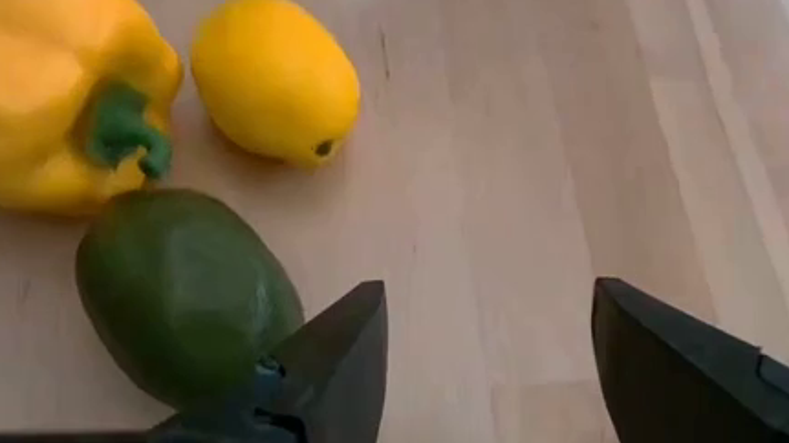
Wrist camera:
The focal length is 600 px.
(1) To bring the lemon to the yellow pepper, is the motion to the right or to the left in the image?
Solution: Left
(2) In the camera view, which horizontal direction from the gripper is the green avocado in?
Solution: Left
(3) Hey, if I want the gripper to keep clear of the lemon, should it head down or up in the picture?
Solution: Down
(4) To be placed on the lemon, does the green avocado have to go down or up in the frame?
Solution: Up
